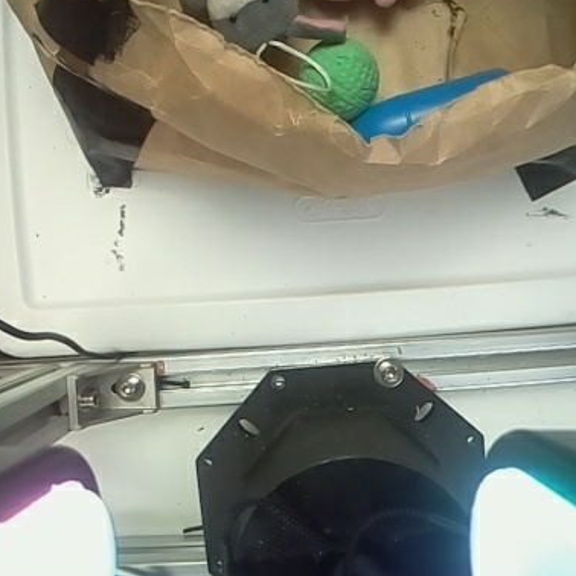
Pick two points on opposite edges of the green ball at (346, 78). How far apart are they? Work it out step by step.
Real size ≈ 3.9 cm
Edge pixels: (313, 49), (373, 101)
Size in the image = √((373 - 313)² + (101 - 49)²) = 79 px
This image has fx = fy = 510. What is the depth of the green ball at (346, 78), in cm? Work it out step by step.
Distance = focal length · real size / size in the image = 510 · 3.9 / 79 = 25.2 cm
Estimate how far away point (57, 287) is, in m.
0.310
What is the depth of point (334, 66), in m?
0.240
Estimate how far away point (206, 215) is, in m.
0.298
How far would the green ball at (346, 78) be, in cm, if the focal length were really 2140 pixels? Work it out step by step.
Distance = focal length · real size / size in the image = 2140 · 3.9 / 79 = 105.6 cm
